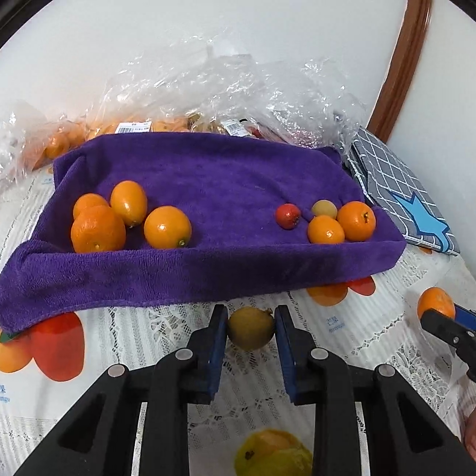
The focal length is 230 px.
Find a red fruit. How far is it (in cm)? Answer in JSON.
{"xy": [287, 215], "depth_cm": 19.8}
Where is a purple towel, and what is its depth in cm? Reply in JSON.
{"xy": [230, 184], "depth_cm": 24.2}
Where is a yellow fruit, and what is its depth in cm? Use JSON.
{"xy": [250, 326], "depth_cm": 10.8}
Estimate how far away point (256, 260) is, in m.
0.137
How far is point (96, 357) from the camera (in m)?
0.098
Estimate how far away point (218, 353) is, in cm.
8.6
